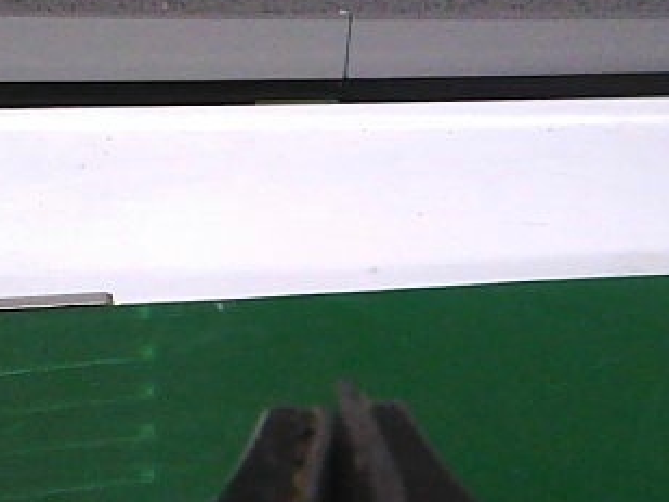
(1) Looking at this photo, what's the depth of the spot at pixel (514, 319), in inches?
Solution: 14.4 in.
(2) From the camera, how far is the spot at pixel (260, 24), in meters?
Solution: Depth: 0.512 m.
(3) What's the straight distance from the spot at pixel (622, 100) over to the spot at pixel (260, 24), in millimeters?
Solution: Straight line: 196 mm.
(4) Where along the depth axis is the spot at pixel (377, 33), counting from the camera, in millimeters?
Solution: The spot at pixel (377, 33) sits about 523 mm away.
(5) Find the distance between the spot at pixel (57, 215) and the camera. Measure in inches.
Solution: It's 18.8 in away.
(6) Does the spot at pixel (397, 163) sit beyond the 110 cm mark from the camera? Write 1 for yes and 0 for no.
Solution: 0
